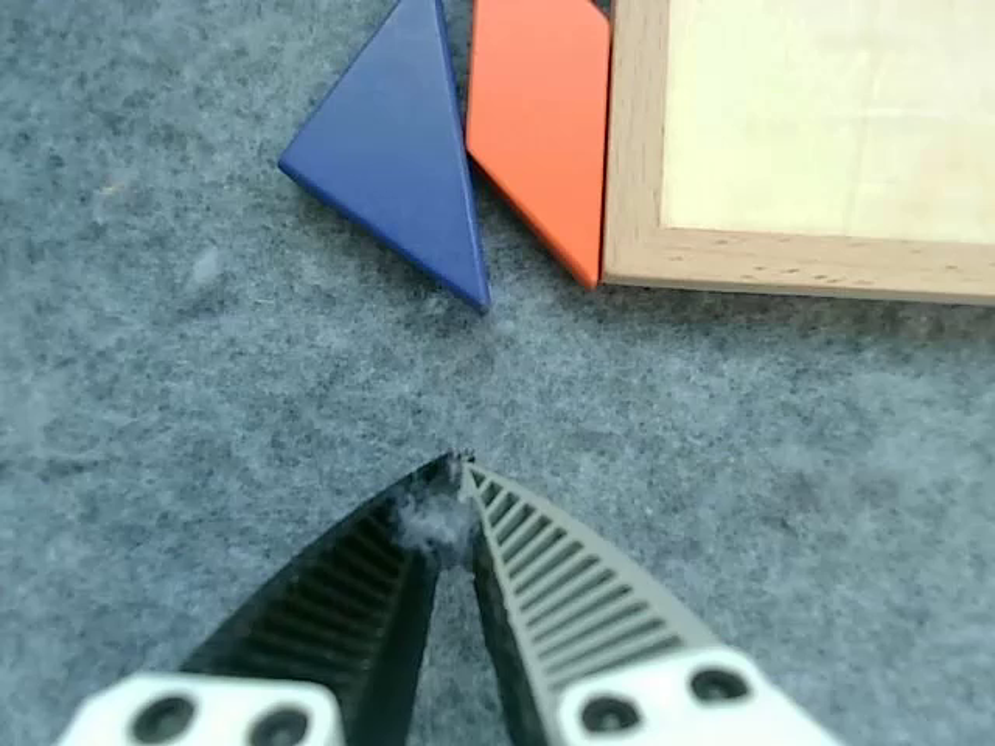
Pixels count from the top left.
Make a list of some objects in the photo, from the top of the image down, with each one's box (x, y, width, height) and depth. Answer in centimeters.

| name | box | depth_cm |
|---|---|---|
| blue triangle block | [280, 0, 210, 309] | 12.8 |
| orange parallelogram block | [466, 0, 143, 288] | 12.9 |
| wooden tray | [603, 0, 392, 303] | 13.2 |

